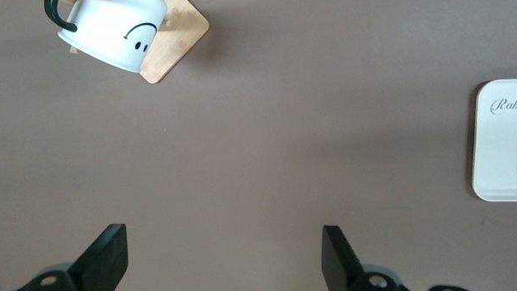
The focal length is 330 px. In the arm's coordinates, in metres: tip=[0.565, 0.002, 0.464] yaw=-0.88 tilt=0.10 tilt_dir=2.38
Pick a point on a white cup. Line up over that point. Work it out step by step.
White cup: pixel (115, 30)
Where the gripper would land: (264, 125)
Offset right in the picture ≈ -0.135 m
Offset up in the picture ≈ 0.135 m
Picture right, in the arm's axes = (cos(yaw), sin(yaw)) = (cos(-0.88), sin(-0.88)) = (0.637, -0.771)
Picture up, in the arm's axes = (-sin(yaw), cos(yaw)) = (0.771, 0.637)
Move = offset right * picture right + offset up * picture up = -0.135 * (0.637, -0.771) + 0.135 * (0.771, 0.637) = (0.018, 0.190) m
Goal = tip + move = (0.565, 0.002) + (0.018, 0.190) = (0.583, 0.192) m
Distance to move = sqrt(0.018^2 + 0.190^2) = 0.191 m
Lined up to begin with (within 0.02 m)? 0.191 >= 0.02, so no
